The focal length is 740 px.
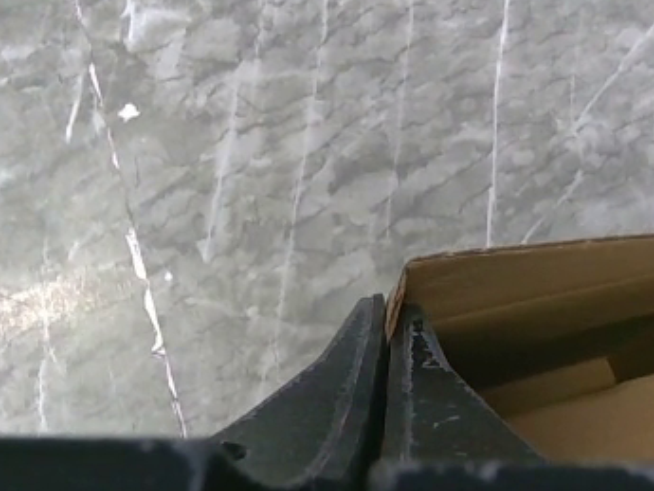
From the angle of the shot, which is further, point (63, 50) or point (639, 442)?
point (63, 50)

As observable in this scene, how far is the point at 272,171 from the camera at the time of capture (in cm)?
28.1

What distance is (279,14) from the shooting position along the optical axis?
0.291m

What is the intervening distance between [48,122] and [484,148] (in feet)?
0.530

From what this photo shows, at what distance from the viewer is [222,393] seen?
26.6 centimetres

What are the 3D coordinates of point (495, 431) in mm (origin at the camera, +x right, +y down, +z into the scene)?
(19, 21, 82)

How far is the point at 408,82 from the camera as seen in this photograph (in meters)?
0.294

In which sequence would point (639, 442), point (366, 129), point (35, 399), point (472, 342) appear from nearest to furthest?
point (639, 442)
point (472, 342)
point (35, 399)
point (366, 129)

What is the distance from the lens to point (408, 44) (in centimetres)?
29.6

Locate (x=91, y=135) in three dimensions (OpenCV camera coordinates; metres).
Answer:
(-0.082, -0.039, 0.274)

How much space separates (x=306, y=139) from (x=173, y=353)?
91mm

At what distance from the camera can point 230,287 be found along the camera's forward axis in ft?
0.893

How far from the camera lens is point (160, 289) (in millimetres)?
269

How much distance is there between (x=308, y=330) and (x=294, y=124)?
78mm

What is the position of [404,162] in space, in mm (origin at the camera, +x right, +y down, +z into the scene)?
(31, -33, 288)

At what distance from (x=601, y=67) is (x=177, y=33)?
0.576ft

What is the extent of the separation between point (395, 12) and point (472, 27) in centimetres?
3.3

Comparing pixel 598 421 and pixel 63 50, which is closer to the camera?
pixel 598 421

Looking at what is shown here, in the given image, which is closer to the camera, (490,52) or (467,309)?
(467,309)

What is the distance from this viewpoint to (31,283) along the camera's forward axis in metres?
0.264

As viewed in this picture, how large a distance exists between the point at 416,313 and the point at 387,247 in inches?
5.84

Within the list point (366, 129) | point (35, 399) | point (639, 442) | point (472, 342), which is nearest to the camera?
point (639, 442)

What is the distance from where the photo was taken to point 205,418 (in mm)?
264
